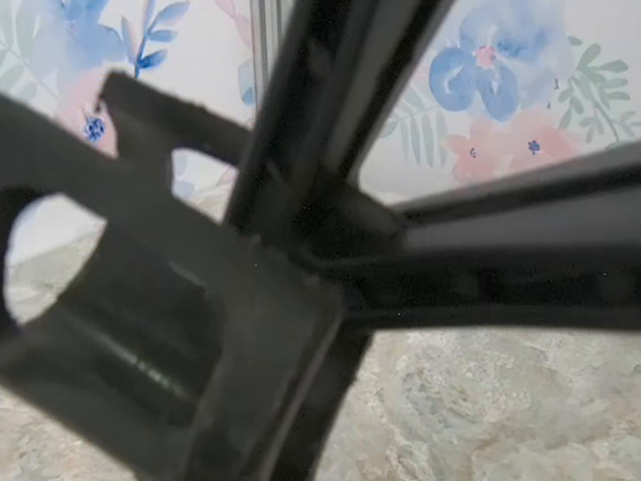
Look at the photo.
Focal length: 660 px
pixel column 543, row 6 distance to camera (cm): 63
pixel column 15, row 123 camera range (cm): 7
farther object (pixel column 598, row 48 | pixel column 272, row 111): pixel column 598, row 48
